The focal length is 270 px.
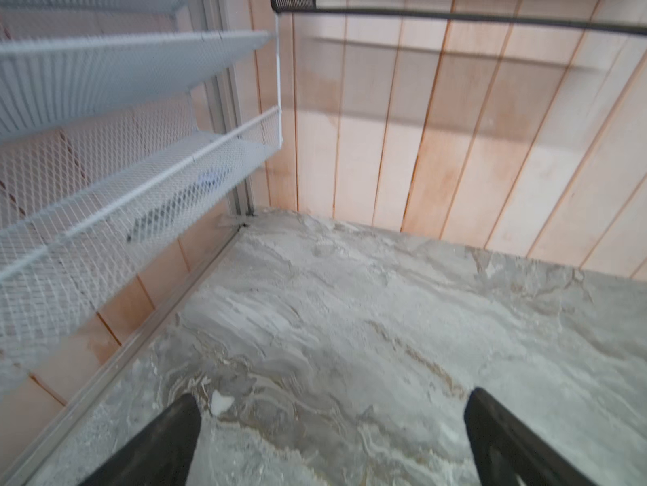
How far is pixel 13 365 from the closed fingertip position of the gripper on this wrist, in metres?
0.140

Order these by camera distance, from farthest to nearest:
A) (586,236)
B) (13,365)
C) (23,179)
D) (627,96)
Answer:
1. (586,236)
2. (627,96)
3. (23,179)
4. (13,365)

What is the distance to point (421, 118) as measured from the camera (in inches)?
14.60

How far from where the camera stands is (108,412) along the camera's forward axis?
0.237 m

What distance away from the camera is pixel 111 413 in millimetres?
236

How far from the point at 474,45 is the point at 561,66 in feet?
0.323

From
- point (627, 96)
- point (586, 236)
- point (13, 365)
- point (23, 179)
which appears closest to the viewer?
point (13, 365)

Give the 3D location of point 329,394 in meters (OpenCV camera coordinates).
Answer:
(0.006, 0.132, 0.250)

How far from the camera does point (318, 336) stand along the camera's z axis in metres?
0.296

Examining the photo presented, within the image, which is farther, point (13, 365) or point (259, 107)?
point (259, 107)

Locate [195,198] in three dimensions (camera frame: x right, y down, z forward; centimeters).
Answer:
(-11.2, -3.6, 24.2)

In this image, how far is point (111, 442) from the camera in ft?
0.723

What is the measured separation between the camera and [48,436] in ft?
0.767

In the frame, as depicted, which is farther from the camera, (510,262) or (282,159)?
(282,159)

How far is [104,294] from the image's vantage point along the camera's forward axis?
0.158m

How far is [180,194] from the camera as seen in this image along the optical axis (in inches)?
9.36

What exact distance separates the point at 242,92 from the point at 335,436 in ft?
1.414

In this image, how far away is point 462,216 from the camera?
1.388ft

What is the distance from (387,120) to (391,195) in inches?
4.18

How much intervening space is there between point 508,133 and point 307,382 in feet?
1.236

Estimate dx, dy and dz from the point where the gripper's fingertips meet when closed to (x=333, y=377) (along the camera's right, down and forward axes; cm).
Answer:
(0.8, 6.9, 16.8)

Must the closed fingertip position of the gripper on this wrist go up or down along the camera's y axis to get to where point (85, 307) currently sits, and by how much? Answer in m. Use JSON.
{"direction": "up", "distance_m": 0.022}

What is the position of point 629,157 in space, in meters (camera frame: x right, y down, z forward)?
(0.380, -0.099, 0.328)

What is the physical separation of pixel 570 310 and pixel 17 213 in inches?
21.87

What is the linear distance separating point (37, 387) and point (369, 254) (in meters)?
0.375

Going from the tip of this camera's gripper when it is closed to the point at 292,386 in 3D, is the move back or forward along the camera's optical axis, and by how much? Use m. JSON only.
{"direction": "forward", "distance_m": 0.162}
